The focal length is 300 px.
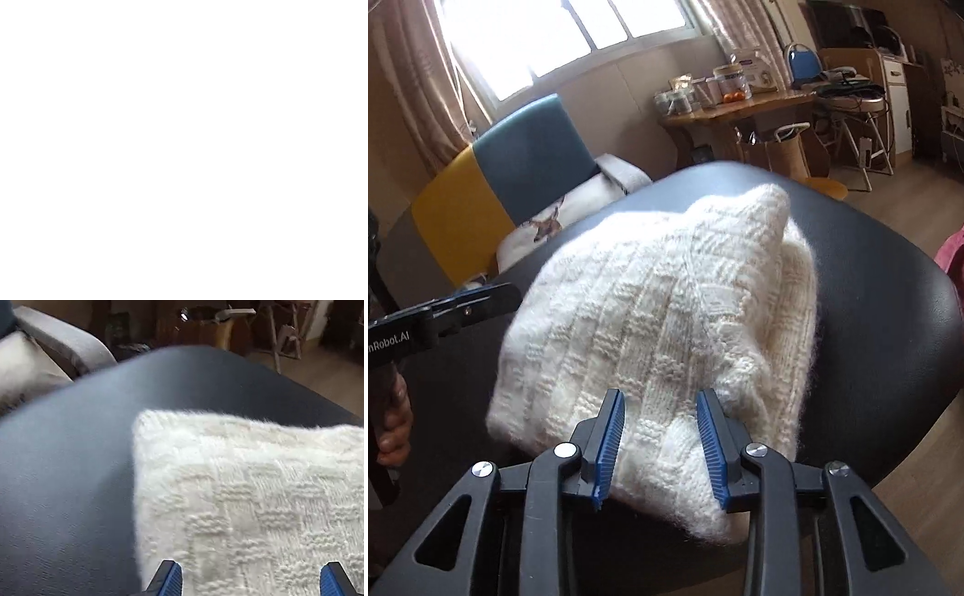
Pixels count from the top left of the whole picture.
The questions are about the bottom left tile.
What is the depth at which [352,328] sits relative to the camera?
1967 millimetres

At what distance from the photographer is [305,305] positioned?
134.1cm

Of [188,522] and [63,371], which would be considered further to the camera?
[63,371]

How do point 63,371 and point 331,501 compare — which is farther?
point 63,371

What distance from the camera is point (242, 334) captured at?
1218 millimetres

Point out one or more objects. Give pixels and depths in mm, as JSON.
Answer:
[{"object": "cream knitted sweater", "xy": [279, 536], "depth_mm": 165}, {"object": "black round table", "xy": [9, 536], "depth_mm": 229}]

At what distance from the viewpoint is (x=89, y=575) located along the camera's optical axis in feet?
0.686

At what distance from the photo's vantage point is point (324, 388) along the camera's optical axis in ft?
5.097

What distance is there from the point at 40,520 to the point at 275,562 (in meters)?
0.202

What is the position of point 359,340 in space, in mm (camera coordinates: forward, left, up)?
(1957, -1339, 911)

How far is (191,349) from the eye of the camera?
503 millimetres

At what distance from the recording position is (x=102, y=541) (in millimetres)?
230

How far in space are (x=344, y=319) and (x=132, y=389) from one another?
2301 millimetres

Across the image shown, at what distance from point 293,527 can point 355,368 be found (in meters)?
2.121

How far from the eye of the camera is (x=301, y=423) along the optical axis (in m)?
0.355

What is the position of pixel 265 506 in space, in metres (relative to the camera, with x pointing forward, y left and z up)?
(0.179, -0.052, -0.036)

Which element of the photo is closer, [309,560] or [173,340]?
[309,560]

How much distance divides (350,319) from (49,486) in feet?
8.132
